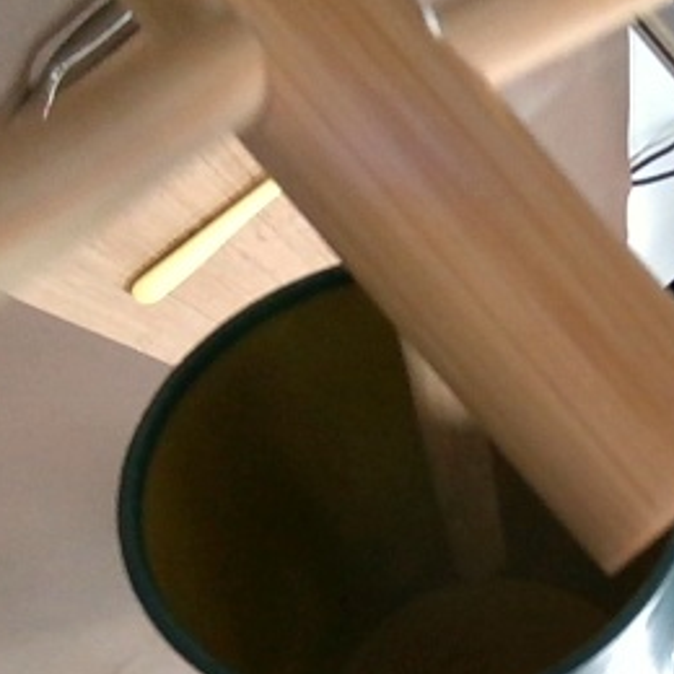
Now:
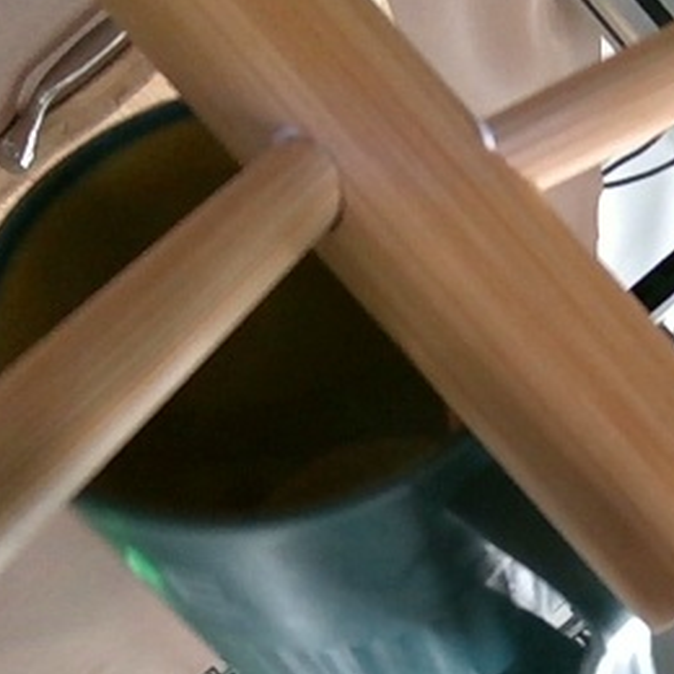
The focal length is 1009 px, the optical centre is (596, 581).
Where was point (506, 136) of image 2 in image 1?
[452, 17]
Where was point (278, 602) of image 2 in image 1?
moved
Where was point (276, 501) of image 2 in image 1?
moved
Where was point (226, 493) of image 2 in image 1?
moved
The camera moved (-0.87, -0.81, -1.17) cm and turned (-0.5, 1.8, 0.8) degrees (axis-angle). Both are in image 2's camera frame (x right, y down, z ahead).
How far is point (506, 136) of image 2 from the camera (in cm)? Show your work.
Same point in image 1: (452, 17)
Lens distortion: small
Corrected for the turn = (452, 17) rotated by (0.5, -1.8, -0.8) degrees = (411, 5)
Parallax in y = 5 - 136 = -131 px
Pixels from centre = 5 - 581 = -576 px
Depth = (focal length * move down - pixels from centre * move ahead) / parallax = (1009 * (-0.81) - (-576) * (-1.17)) / (-131) = (-817.29 - 673.92) / (-131) = -1491.21 / (-131) = 11.4 cm
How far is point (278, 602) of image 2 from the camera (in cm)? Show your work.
Same point in image 1: it moved, so can't triangulate
Depth by eye: about 14.1 cm
